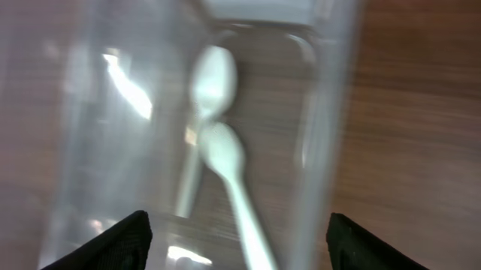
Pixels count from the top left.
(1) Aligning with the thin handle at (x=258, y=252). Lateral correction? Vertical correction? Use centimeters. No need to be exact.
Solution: right 2, then down 12
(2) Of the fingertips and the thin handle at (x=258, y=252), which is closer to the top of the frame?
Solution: The fingertips.
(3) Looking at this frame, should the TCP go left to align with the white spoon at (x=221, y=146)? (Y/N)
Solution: Y.
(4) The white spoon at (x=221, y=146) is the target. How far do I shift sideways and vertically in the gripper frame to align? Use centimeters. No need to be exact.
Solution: left 2, then down 4
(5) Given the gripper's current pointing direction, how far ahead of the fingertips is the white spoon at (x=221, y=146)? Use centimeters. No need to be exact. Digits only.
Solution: 13
